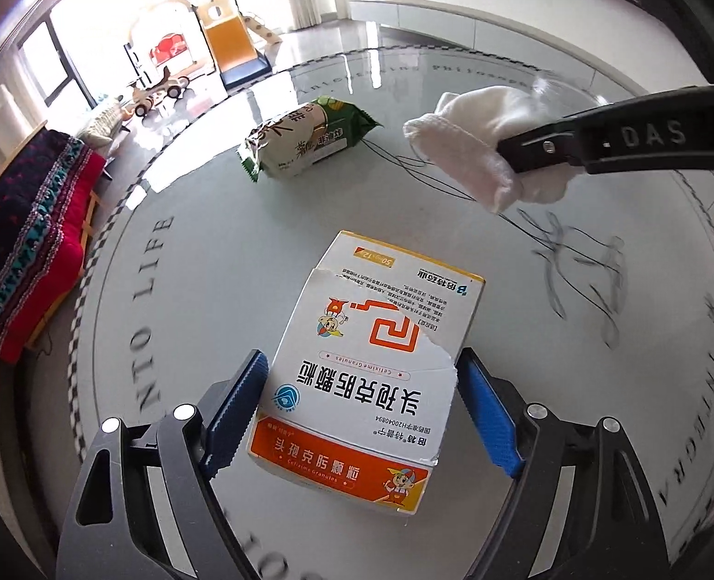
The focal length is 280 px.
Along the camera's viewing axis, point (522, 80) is 28.3cm out.
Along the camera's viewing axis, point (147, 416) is 14.0cm out.
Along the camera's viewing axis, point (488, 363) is 13.4cm out.
